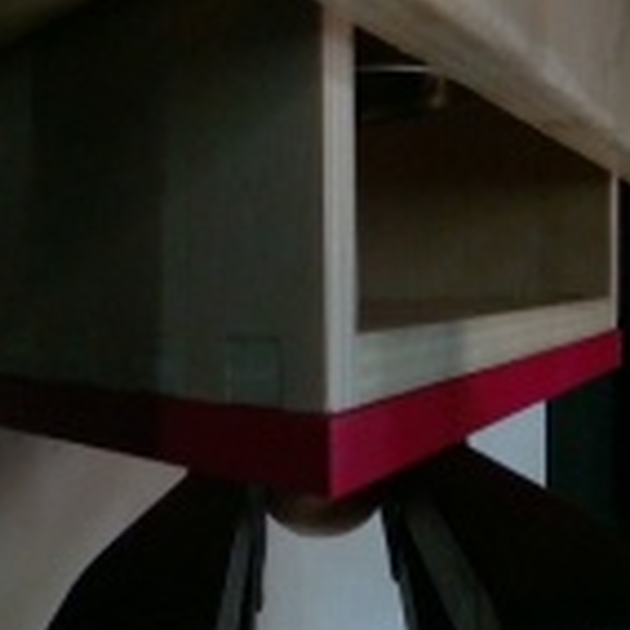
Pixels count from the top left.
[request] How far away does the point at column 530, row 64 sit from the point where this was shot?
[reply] 8.8 centimetres
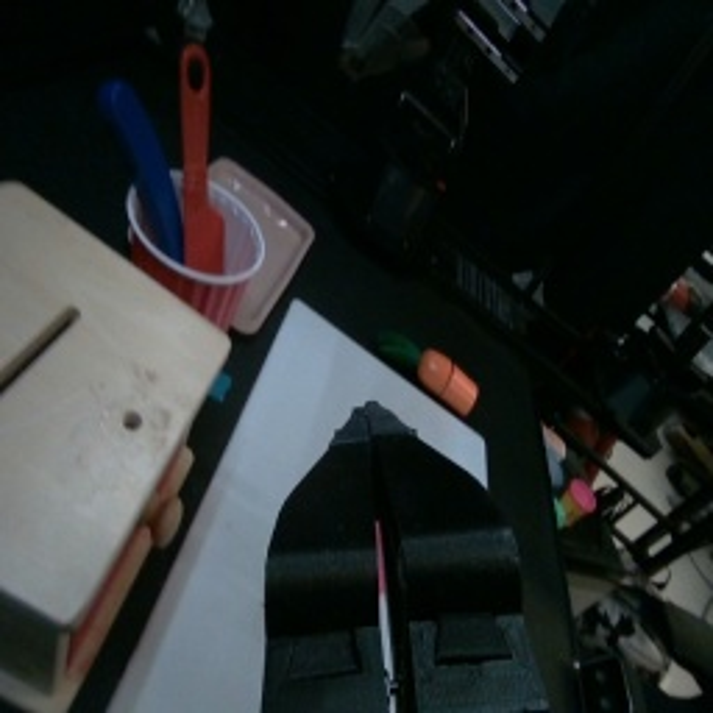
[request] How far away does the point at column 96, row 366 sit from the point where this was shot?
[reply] 21.1 centimetres
